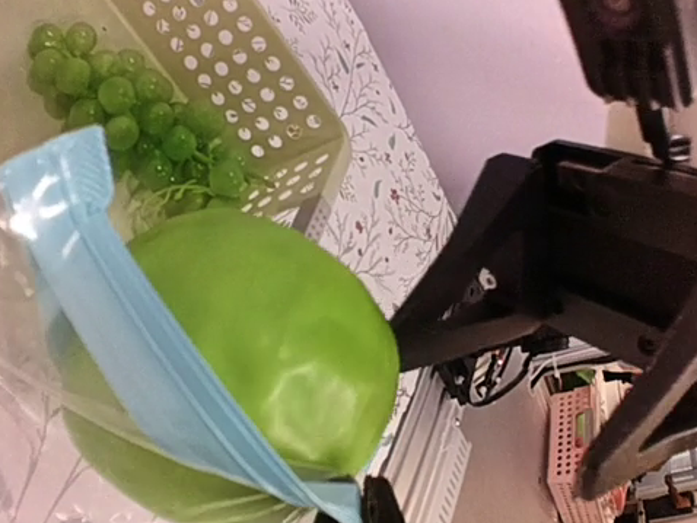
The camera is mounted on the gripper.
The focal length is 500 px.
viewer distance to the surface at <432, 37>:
24.3 in
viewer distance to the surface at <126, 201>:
9.8 in
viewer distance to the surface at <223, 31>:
10.4 in
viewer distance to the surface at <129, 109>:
8.9 in
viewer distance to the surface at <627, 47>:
4.2 in
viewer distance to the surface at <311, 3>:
19.3 in
